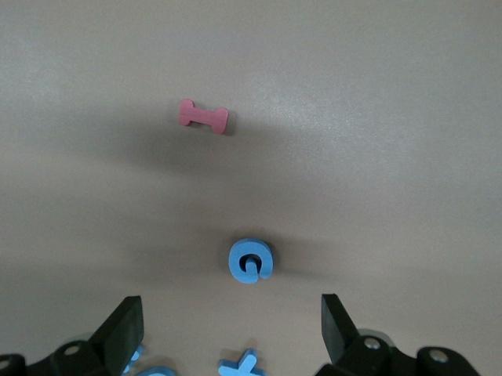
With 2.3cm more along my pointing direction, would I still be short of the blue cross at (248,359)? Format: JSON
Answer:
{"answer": true}
